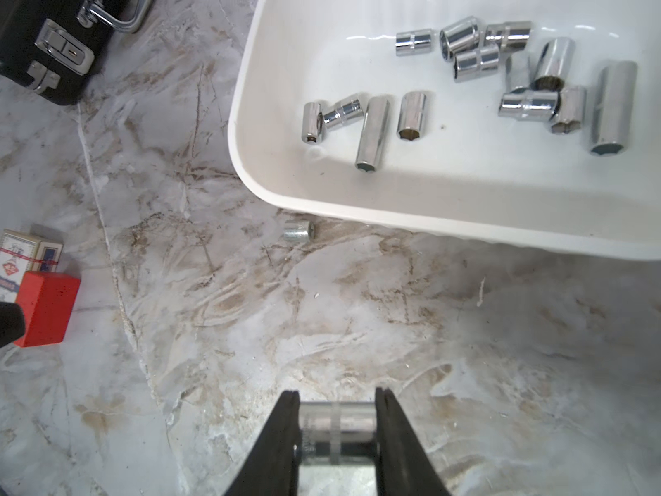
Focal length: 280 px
### Estimate how far from the lens the small printed card box at (18, 262) is. Answer in inches. Answer in JSON.
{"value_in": 11.1}

### Estimate how far from the lens the chrome socket at (337, 424) is. Answer in inches. Answer in JSON.
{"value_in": 3.0}

### Estimate how far from the lens the red block at (49, 310) is. Answer in inches. Answer in JSON.
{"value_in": 10.3}

### Estimate how far from the lens pixel (447, 389) is. Answer in inches. Answer in JSON.
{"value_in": 6.8}

### Estimate how far from the lens pixel (305, 99) is. Answer in inches. Answer in JSON.
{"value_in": 9.0}

### Estimate how far from the lens pixel (582, 270) is. Answer in inches. Answer in JSON.
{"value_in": 6.3}

